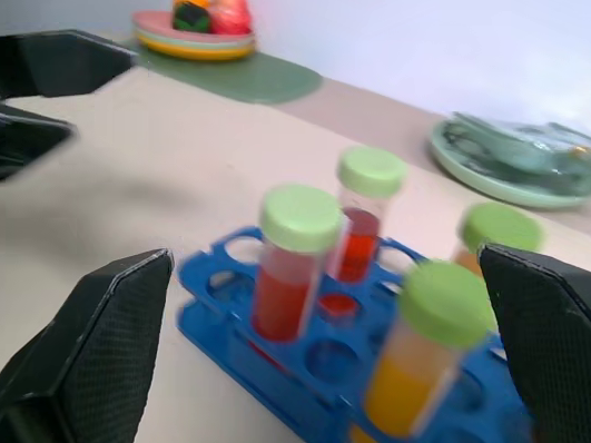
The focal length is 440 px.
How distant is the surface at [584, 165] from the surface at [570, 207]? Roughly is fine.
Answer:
8 centimeters
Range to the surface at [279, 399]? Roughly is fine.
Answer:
22 centimeters
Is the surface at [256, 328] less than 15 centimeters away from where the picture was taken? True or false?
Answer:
false
